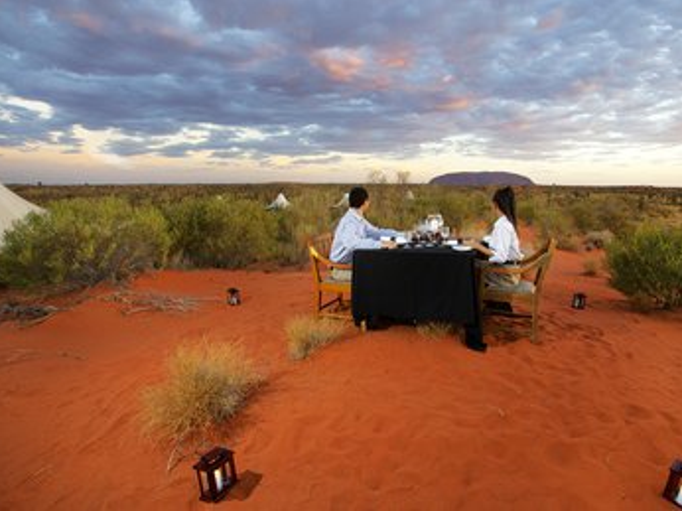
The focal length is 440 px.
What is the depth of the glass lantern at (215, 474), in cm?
271.3
